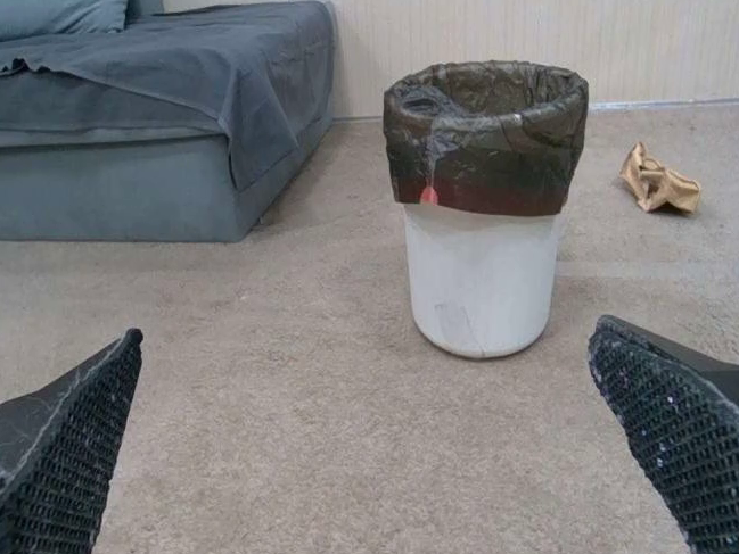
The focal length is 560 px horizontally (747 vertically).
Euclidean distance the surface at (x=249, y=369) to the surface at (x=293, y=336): 3.5 in
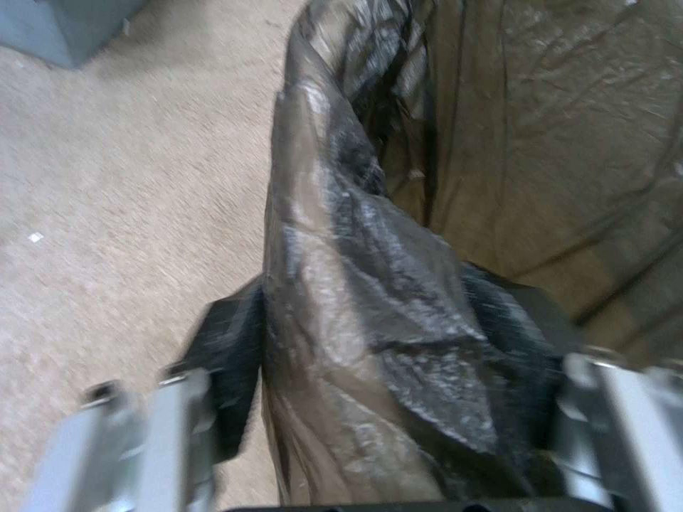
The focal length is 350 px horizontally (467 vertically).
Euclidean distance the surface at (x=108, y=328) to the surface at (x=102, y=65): 10.3 in
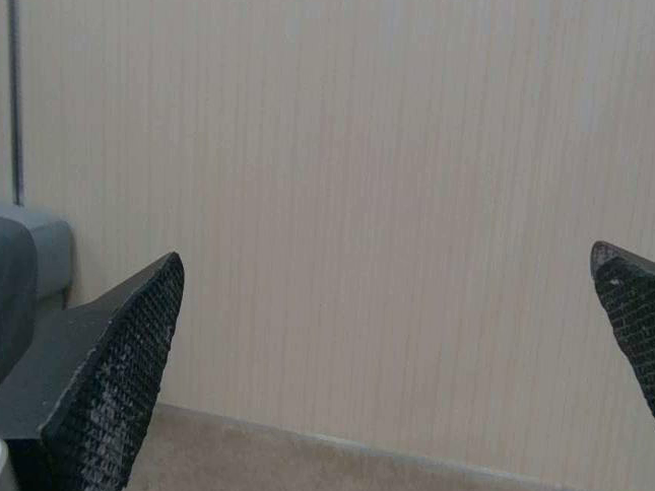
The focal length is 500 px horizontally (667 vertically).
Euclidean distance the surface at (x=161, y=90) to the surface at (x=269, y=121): 7.8 in
